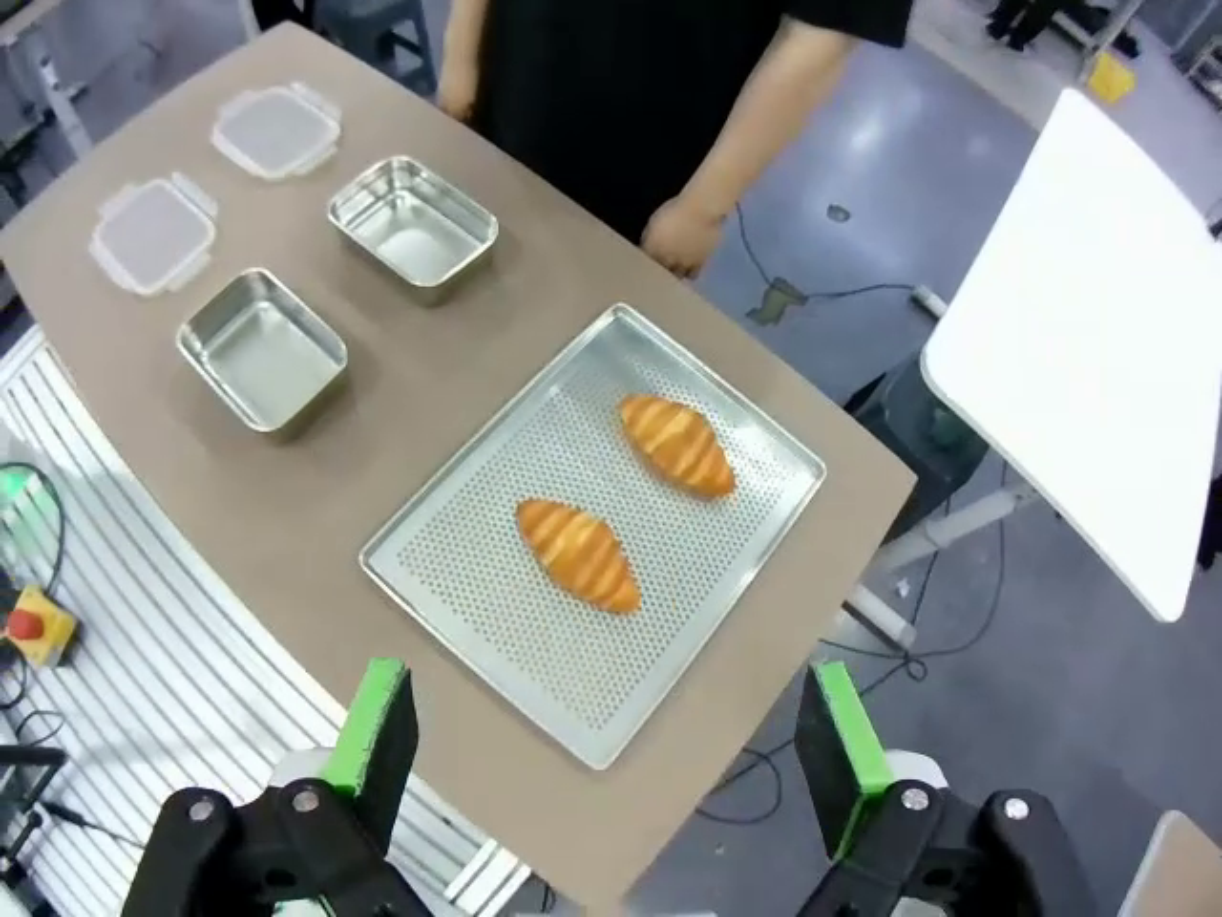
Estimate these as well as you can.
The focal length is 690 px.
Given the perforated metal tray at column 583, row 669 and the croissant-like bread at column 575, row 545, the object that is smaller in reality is the croissant-like bread.
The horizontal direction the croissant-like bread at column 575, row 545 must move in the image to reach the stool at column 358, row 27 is left.
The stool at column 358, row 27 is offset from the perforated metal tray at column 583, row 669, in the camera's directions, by 705 mm left, 1466 mm up and 969 mm forward.
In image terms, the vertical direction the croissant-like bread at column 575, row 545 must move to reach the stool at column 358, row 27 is up.
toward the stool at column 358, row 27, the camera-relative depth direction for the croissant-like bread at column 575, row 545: farther
